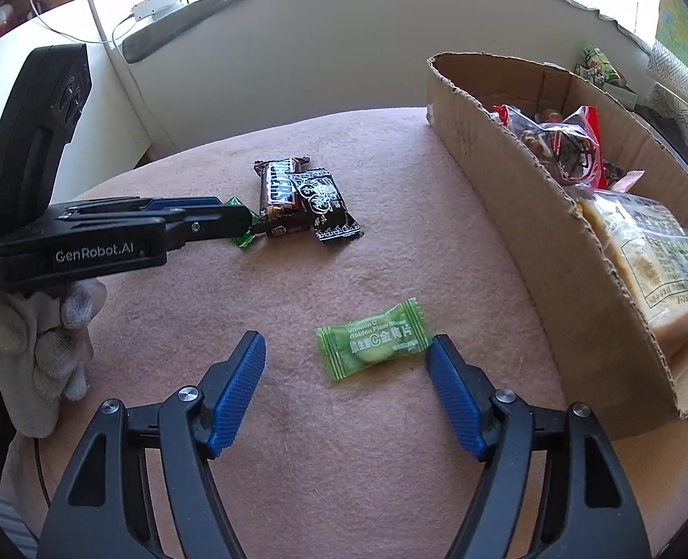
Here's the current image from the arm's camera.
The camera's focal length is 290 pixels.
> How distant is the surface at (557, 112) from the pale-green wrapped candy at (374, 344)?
That's roughly 0.263 meters.
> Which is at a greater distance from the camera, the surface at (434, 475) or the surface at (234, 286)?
That would be the surface at (234, 286).
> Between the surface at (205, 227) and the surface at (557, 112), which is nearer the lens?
The surface at (205, 227).
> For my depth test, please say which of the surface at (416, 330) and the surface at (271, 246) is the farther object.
The surface at (271, 246) is farther.
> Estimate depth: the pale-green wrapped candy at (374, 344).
About 0.120 meters.
